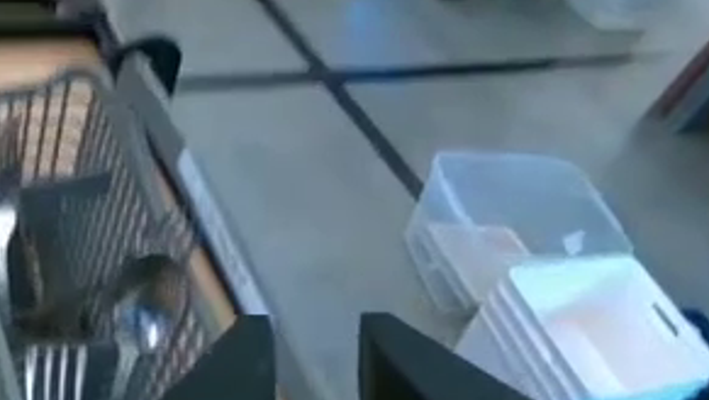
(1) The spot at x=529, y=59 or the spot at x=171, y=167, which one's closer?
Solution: spot at x=171, y=167
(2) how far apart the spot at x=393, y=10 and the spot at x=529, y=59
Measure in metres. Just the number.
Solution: 0.5
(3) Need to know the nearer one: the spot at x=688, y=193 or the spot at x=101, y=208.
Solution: spot at x=101, y=208
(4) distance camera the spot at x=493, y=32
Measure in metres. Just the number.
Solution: 3.1
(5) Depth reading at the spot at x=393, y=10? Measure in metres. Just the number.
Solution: 2.9
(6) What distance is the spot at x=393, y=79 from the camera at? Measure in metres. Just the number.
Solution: 2.6
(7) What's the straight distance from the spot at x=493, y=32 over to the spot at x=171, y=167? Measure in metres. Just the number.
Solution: 2.8
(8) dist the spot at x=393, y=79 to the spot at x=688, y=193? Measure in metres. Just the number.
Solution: 1.0
